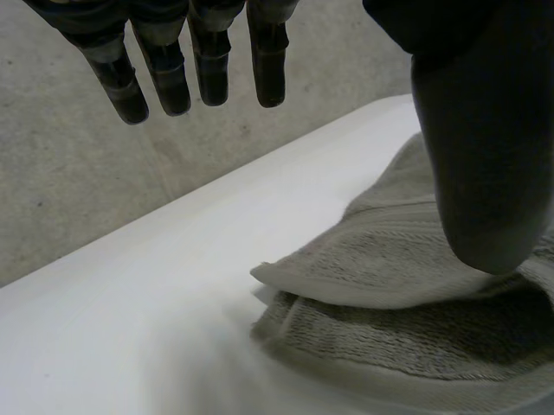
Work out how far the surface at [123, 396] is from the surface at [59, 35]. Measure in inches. 23.0
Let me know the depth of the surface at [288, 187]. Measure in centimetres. 57.4
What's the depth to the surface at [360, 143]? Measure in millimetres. 668
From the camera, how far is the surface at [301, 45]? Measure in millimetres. 816
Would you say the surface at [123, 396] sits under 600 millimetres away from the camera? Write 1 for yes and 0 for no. 1
